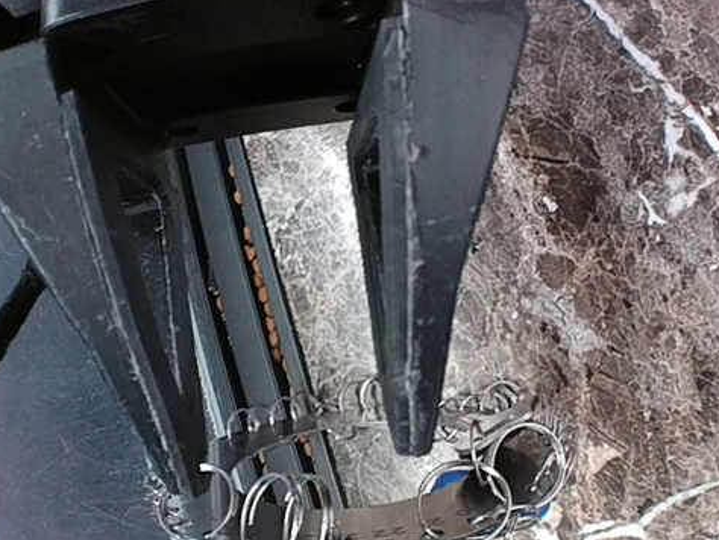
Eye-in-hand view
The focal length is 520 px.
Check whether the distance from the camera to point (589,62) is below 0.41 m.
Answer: yes
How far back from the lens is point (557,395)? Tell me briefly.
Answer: Point (557,395) sits about 0.211 m away.
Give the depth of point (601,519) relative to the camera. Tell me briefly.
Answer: Close to 0.198 m.
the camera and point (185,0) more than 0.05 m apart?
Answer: yes
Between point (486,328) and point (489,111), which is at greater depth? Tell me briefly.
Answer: Farther: point (486,328)
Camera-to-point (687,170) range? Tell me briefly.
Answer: Maybe 0.196 m.
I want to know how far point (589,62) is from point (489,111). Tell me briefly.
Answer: Around 0.183 m.
